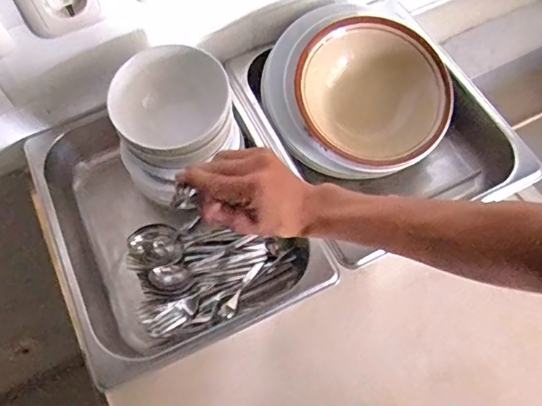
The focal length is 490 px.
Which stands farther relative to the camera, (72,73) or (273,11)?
(273,11)

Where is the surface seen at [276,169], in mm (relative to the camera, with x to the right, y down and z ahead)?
(5, -29, 424)

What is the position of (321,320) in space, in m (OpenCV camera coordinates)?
(0.058, 0.134, 0.561)

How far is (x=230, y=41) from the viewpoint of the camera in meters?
0.643

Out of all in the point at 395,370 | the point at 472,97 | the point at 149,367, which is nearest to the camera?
the point at 149,367

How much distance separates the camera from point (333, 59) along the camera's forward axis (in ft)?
1.865

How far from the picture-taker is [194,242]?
594mm

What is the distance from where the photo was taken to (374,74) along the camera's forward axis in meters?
0.588

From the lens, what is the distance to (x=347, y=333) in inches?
21.95

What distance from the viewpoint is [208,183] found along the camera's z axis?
423mm

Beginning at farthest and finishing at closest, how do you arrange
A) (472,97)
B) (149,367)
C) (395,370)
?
(472,97) > (395,370) > (149,367)

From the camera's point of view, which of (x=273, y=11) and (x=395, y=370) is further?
(x=273, y=11)

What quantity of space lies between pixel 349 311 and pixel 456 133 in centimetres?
28.3

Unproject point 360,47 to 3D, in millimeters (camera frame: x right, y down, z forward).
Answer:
(105, -182, 577)

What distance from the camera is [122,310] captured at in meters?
0.563

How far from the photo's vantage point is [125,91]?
0.508 meters

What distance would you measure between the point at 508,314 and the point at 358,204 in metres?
0.243

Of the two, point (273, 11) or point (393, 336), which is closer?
point (393, 336)

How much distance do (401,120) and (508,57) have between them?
0.311 meters

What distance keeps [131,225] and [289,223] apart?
262 millimetres

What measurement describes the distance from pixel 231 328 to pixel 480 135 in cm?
39.3

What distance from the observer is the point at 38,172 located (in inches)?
22.65

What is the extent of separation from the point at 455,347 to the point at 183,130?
0.387m
